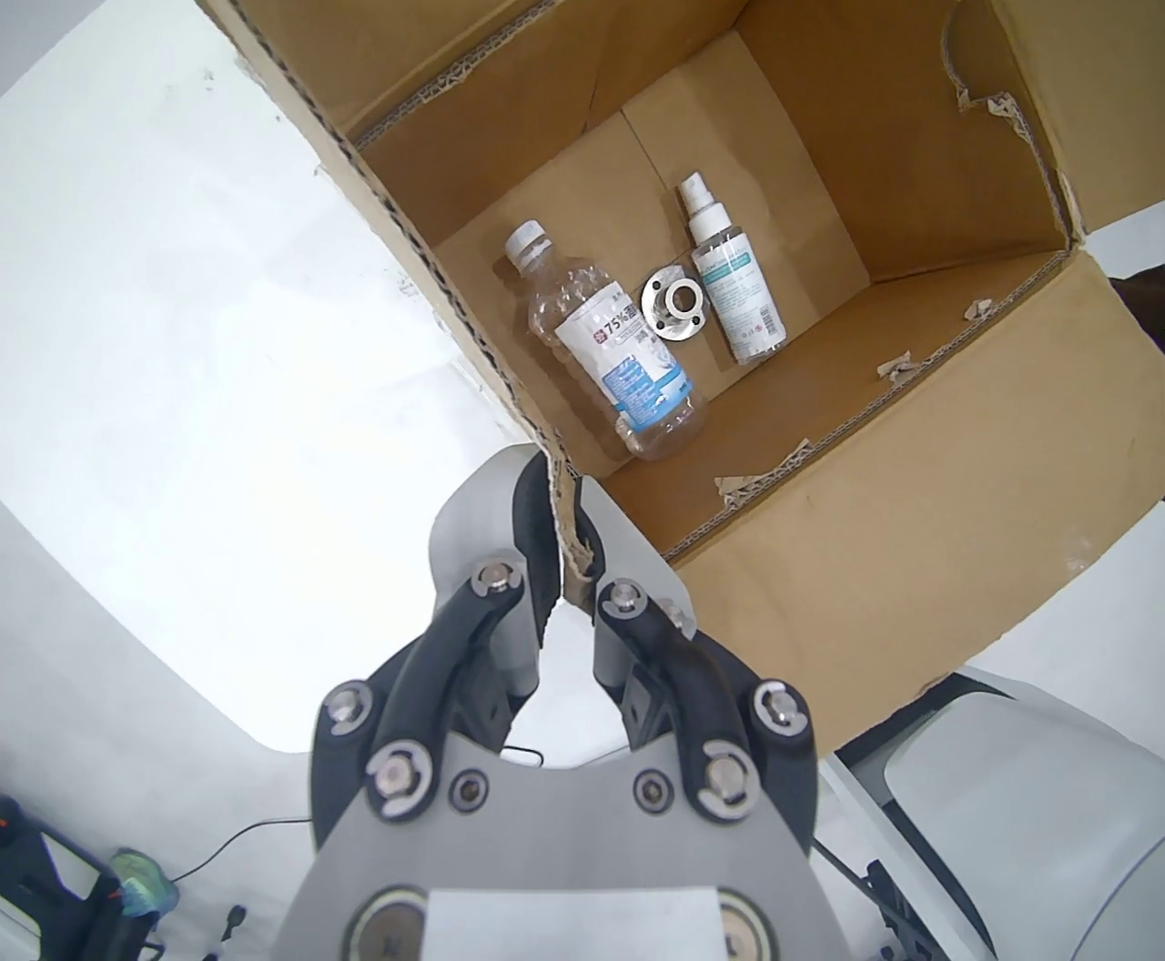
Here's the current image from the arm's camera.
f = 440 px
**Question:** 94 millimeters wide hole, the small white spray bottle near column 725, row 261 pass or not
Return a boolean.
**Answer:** true

